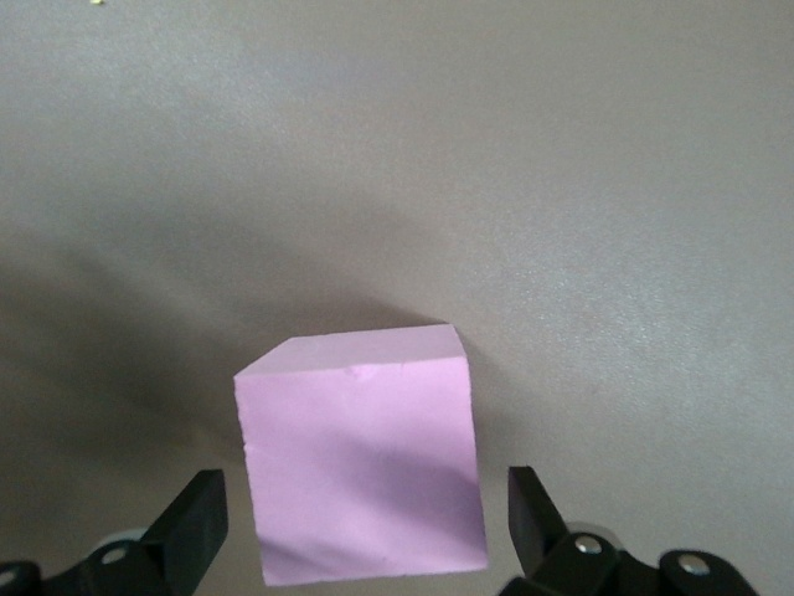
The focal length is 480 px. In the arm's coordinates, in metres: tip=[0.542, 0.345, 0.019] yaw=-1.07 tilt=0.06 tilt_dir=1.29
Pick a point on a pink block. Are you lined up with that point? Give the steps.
Pink block: at (360, 460)
Spot straight below the gripper: (368, 474)
Error right in the picture: about 0.002 m
Error up in the picture: about 0.021 m
Picture right, in the arm's axes = (cos(yaw), sin(yaw)) = (cos(-1.07), sin(-1.07)) = (0.480, -0.877)
Picture up, in the arm's axes = (-sin(yaw), cos(yaw)) = (0.877, 0.480)
Move = error right * picture right + error up * picture up = 0.002 * (0.480, -0.877) + 0.021 * (0.877, 0.480) = (0.019, 0.008) m
New position = tip + move = (0.542, 0.345) + (0.019, 0.008) = (0.561, 0.353) m
Distance to move = sqrt(0.019^2 + 0.008^2) = 0.021 m
Lined up (within 0.02 m)? 0.021 >= 0.02, so no
